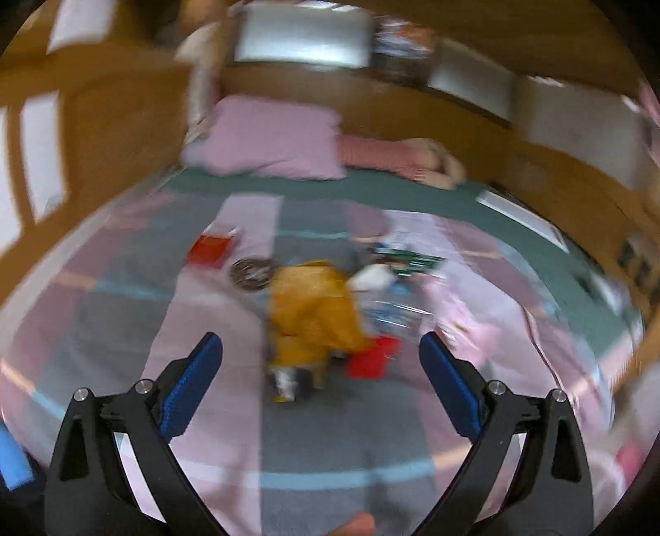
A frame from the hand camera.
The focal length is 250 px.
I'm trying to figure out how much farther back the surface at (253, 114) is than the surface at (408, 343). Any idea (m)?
0.524

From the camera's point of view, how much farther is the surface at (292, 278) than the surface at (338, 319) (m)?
0.029

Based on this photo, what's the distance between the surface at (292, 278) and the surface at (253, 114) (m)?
0.874

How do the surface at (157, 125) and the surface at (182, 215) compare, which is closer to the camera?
surface at (182, 215)

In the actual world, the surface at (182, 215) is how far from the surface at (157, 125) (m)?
0.451

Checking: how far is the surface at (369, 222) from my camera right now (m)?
0.564

